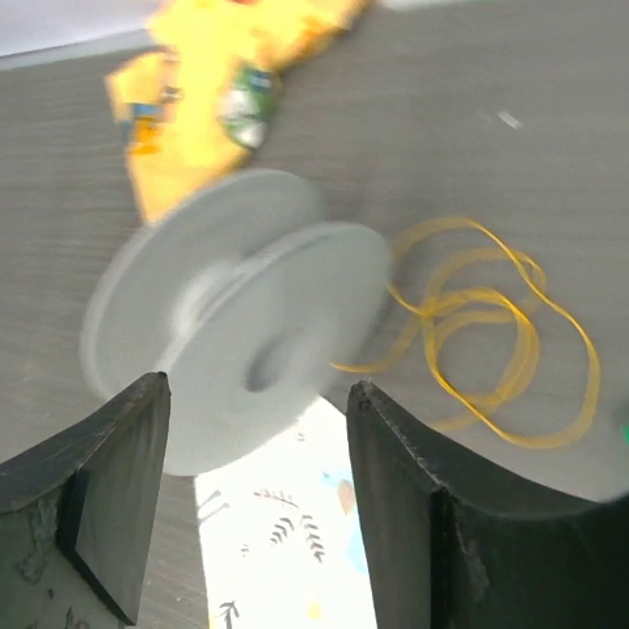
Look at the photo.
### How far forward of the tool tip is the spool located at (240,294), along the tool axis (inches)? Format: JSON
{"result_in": 4.4}

